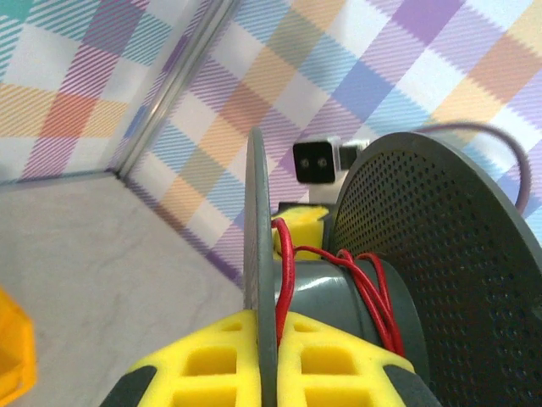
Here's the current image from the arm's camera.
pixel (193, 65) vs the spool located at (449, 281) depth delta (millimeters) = 609
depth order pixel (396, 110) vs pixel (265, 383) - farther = pixel (396, 110)
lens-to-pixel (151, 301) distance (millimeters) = 534
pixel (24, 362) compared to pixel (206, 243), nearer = pixel (24, 362)
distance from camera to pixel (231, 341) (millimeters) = 73
